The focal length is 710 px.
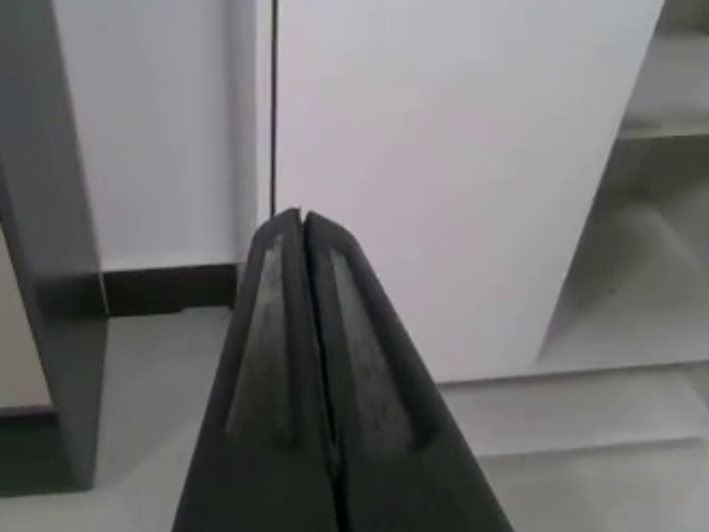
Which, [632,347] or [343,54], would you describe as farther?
[632,347]

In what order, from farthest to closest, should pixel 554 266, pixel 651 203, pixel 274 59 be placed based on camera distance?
pixel 651 203
pixel 554 266
pixel 274 59

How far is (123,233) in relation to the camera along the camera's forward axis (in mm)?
806

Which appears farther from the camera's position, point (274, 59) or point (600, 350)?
point (600, 350)

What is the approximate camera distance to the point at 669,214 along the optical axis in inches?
33.20

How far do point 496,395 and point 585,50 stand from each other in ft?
1.351

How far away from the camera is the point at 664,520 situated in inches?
28.99

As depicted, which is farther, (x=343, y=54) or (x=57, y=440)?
(x=57, y=440)

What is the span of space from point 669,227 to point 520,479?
329 mm

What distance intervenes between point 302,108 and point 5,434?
0.418 meters

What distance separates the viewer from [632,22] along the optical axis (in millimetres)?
475

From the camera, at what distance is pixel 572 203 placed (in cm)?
56.0

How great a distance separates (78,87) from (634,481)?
0.692 metres

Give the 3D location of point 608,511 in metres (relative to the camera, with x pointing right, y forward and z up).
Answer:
(0.244, 0.735, -0.241)

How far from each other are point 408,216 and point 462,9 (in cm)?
15.2

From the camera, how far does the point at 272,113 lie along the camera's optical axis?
45.7 cm

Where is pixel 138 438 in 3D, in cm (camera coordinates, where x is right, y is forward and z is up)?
(-23.0, 72.9, -18.5)

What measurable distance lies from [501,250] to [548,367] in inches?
6.30

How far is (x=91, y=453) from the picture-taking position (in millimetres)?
677

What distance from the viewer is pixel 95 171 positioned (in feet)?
2.460

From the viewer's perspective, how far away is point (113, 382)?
78.4 cm

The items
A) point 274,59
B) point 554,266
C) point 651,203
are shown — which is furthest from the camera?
point 651,203

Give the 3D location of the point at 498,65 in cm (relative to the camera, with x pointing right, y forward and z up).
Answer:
(9.0, 47.2, 12.8)
